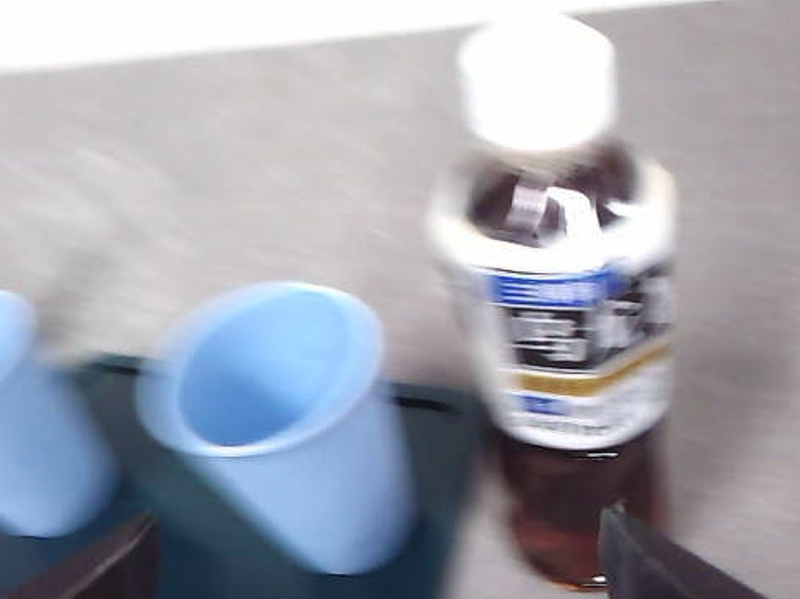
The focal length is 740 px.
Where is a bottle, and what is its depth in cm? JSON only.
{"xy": [552, 227], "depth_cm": 18.1}
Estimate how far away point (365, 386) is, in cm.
25.6
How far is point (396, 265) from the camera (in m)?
0.469
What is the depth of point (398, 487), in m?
0.304
